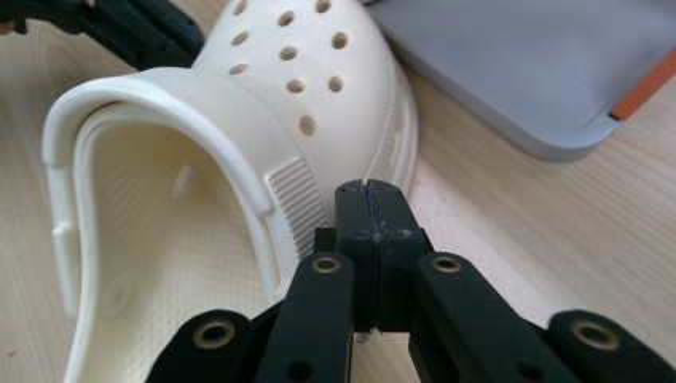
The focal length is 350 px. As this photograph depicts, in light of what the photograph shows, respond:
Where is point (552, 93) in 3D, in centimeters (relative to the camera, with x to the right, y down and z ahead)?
(10.6, -4.8, 17.0)

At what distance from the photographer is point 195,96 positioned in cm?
8.5

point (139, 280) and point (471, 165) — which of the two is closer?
point (139, 280)

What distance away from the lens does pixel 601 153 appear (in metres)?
0.164

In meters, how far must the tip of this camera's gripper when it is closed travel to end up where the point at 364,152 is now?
0.025

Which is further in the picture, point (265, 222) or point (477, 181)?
point (477, 181)

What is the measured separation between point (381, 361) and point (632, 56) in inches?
7.47

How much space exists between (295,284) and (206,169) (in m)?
0.119

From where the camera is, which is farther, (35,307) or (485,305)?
(35,307)

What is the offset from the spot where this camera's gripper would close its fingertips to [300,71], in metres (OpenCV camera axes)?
(-0.022, -0.049, 0.010)

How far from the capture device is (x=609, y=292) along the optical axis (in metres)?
0.140

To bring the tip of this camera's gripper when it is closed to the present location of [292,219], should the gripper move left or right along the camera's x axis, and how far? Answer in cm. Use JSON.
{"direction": "left", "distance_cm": 2.0}

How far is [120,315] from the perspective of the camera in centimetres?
15.0

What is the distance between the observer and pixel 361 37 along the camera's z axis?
14.2 centimetres

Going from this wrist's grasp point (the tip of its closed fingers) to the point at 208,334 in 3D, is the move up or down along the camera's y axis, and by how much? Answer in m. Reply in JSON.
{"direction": "down", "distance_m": 0.017}

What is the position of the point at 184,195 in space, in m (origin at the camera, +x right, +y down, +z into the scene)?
(-0.073, 0.002, 0.165)

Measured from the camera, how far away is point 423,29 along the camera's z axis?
8.08 inches

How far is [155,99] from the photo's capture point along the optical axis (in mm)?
83

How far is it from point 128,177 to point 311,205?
0.246 ft

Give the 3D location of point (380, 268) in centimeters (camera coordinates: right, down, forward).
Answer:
(1.0, 1.7, 7.7)

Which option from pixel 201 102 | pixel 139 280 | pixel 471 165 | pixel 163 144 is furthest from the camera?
pixel 471 165

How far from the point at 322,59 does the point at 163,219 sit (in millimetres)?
102

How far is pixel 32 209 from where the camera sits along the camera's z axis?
0.709 feet

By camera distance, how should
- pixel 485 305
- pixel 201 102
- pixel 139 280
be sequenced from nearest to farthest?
pixel 485 305 < pixel 201 102 < pixel 139 280

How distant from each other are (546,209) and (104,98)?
17.4cm

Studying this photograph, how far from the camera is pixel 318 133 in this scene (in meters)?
0.113
